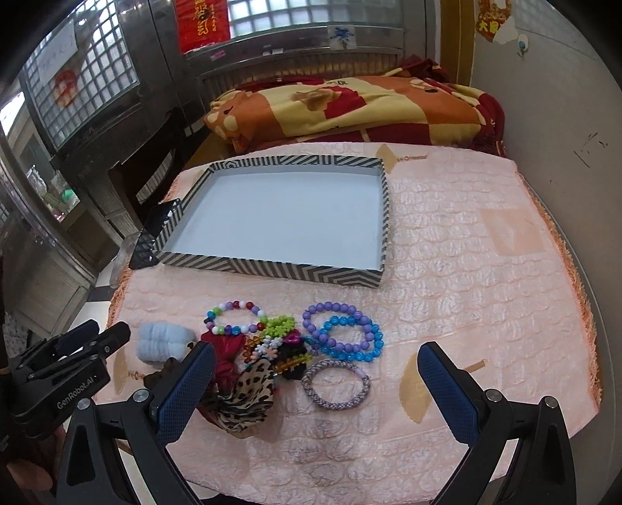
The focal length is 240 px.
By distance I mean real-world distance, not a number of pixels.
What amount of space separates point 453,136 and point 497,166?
115 mm

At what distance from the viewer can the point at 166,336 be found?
0.739 feet

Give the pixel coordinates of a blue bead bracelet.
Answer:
(350, 340)

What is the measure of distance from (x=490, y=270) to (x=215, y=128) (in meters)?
0.557

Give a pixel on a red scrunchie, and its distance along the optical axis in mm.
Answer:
(223, 349), 230 mm

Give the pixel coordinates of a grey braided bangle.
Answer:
[336,385]

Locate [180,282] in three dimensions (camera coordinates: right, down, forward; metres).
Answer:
(-0.189, 0.010, 0.304)

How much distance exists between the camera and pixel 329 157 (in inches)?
14.45

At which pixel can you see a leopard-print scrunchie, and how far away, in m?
(248, 399), 0.189 m

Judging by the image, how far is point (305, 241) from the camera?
31.5cm

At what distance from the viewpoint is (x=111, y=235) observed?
1000mm

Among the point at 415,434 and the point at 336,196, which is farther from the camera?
the point at 336,196

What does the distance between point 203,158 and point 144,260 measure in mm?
344

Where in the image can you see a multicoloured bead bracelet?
(235, 319)

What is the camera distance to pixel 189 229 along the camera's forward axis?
36.0cm

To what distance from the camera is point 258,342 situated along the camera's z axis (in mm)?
239

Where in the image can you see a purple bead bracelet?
[336, 326]

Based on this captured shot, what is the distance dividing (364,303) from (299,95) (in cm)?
44.3

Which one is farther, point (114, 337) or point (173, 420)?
point (114, 337)

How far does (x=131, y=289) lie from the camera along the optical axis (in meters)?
0.306

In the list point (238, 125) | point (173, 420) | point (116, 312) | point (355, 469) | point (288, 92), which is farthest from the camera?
point (288, 92)

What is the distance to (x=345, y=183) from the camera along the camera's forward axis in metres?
0.372

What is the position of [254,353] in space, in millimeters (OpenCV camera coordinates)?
(-58, 78, 224)
